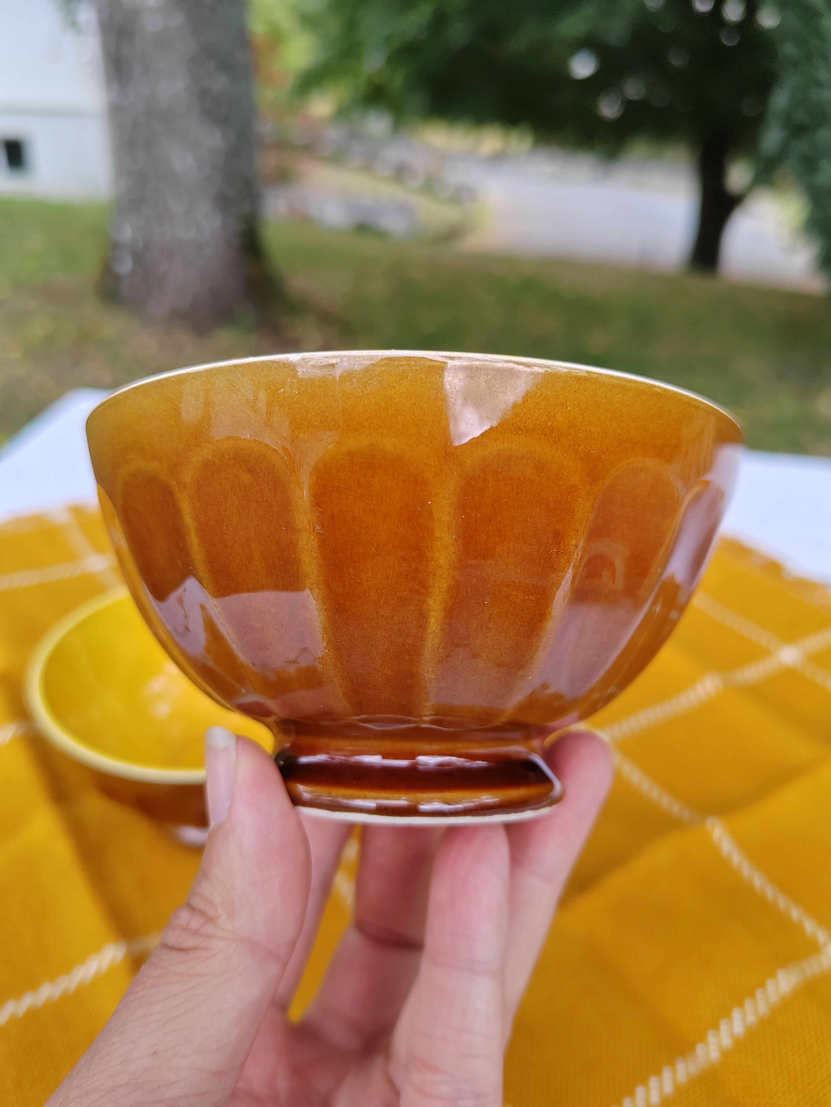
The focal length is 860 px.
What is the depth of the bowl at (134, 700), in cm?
38.7
